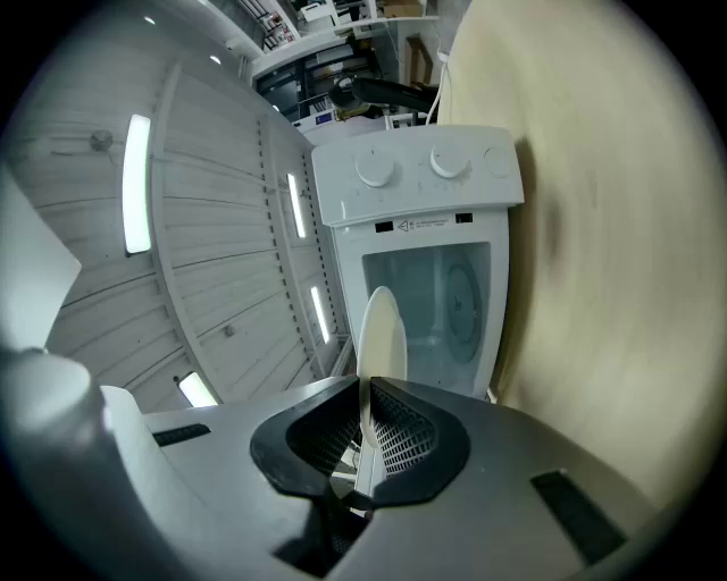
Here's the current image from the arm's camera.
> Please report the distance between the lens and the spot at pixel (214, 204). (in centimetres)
153.0 cm
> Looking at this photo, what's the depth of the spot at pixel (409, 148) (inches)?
5.9 in
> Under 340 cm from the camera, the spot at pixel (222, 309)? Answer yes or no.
Yes
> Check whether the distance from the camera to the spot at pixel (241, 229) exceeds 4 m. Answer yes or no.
No
